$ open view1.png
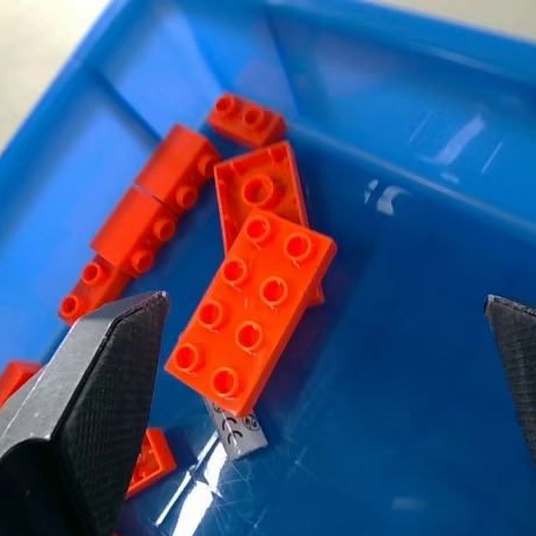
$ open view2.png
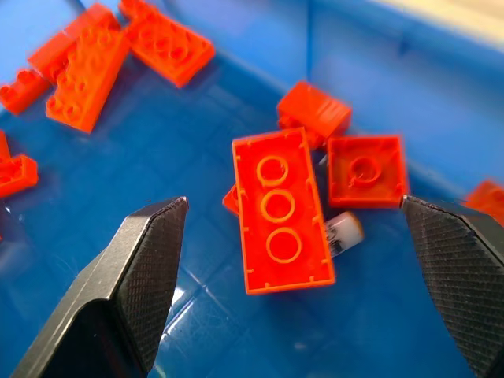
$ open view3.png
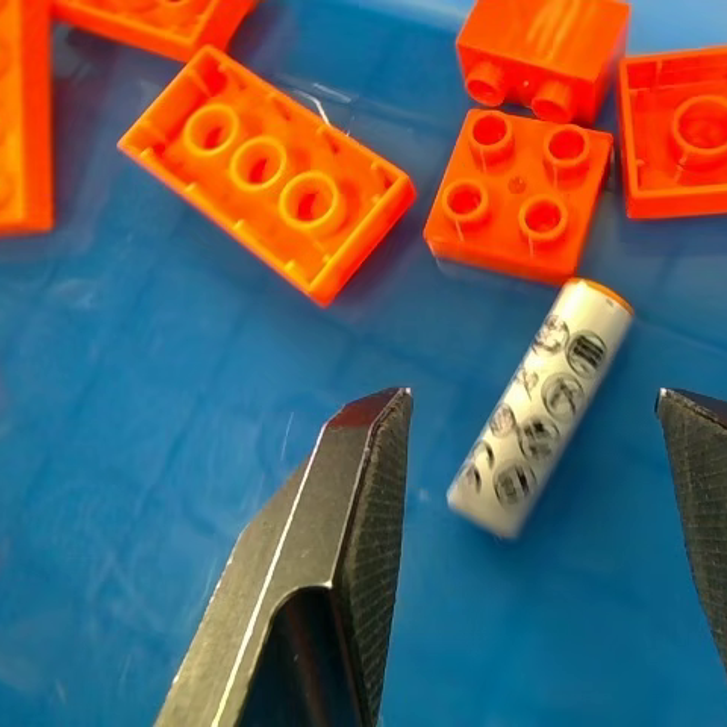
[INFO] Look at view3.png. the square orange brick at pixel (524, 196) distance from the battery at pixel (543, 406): 4.6 centimeters.
